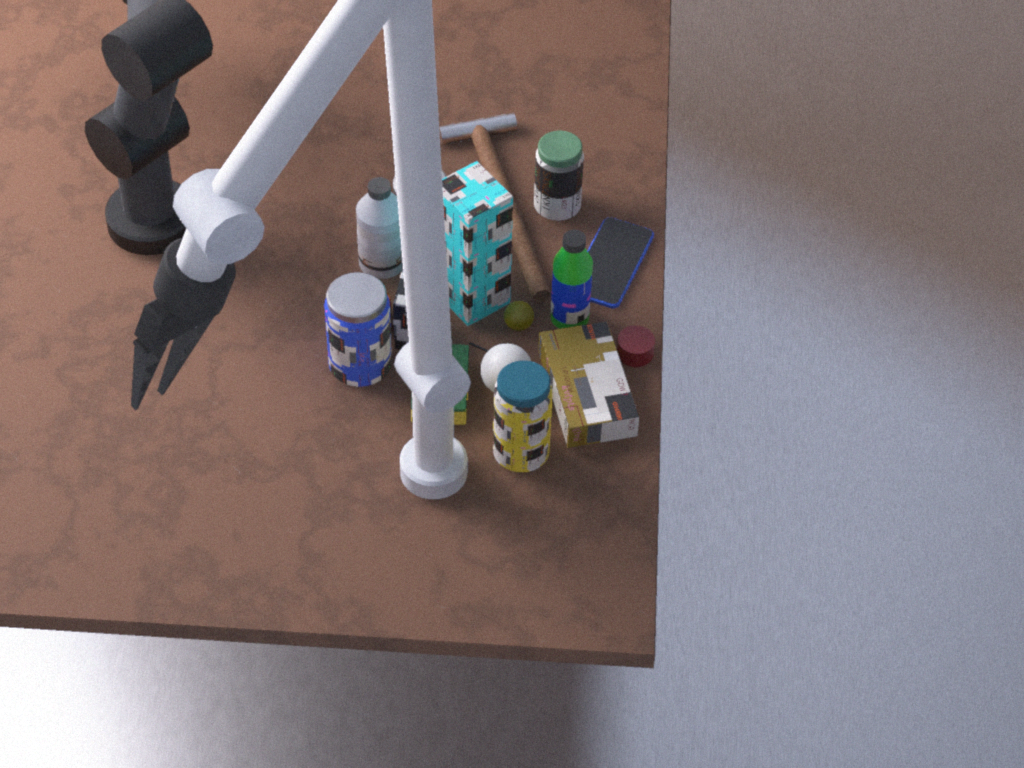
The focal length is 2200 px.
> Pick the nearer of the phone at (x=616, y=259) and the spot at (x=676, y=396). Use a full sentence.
Comparing the phone at (x=616, y=259) and the spot at (x=676, y=396), the smaller distance from the camera belongs to the phone at (x=616, y=259).
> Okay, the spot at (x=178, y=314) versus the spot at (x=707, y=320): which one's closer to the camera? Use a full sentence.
When the spot at (x=178, y=314) and the spot at (x=707, y=320) are compared by distance to the camera, the closer is the spot at (x=178, y=314).
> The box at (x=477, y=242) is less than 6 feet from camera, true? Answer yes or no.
No.
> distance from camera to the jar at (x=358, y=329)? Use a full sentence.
In this image, the depth of the jar at (x=358, y=329) is roughly 9.0 feet.
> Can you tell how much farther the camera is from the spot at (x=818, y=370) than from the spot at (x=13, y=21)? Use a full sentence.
The spot at (x=818, y=370) sits deeper in the scene than the spot at (x=13, y=21), by 2.5 feet.
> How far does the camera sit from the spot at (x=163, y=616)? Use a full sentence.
The spot at (x=163, y=616) appears at a camera distance of 8.6 feet.
